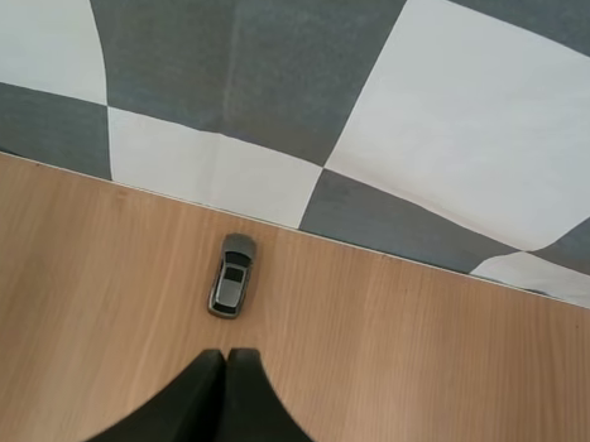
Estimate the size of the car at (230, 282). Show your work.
Real size ~ 6.6 cm
Opposite edges: (222, 315), (242, 234)
Size in pixels = sqrt((242 - 222)**2 + (315 - 234)**2) = 83 px
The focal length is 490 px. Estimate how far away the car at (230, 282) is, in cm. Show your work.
Depth = focal length * real size / size in pixels = 490 * 6.6 / 83 = 39.0 cm
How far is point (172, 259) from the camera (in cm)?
39.0
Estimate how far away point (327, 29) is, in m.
0.241
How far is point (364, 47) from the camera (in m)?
0.244
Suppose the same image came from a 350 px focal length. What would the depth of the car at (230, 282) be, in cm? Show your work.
Depth = focal length * real size / size in pixels = 350 * 6.6 / 83 = 27.8 cm
